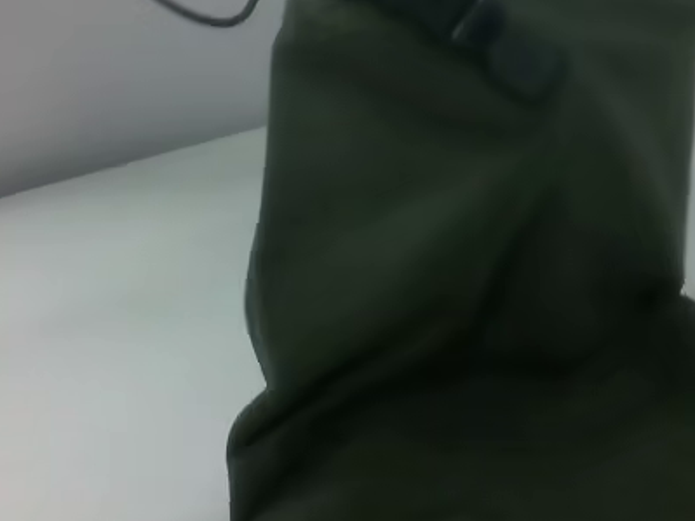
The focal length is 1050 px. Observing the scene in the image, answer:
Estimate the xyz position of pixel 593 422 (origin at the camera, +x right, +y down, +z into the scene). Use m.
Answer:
(0.098, 0.065, 0.421)

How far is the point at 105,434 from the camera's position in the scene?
49.0 cm

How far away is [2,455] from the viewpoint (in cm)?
48.7

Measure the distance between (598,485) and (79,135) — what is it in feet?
1.881

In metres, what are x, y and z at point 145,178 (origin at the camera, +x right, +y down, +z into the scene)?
(-0.153, -0.062, 0.802)

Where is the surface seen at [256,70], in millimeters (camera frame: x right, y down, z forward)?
(-74, -156, 865)

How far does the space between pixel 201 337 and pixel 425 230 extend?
0.195m

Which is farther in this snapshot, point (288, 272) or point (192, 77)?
point (192, 77)

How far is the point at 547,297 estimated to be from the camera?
0.440 metres

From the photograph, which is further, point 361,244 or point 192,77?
point 192,77

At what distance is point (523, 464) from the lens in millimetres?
403

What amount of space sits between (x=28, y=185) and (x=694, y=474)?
0.611 meters

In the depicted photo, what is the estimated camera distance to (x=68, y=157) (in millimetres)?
843

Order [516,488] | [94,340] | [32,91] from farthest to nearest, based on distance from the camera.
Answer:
1. [32,91]
2. [94,340]
3. [516,488]

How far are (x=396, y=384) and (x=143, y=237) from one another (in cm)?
31.2

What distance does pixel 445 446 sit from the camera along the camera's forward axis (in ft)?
1.371

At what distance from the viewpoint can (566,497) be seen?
38.3 centimetres

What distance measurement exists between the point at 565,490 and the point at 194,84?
55.6 cm

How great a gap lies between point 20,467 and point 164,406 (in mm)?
69

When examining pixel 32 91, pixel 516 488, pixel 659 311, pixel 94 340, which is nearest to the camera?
pixel 516 488

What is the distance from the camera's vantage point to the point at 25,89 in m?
0.811

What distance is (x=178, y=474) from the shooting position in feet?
1.485

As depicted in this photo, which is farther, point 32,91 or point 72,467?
point 32,91
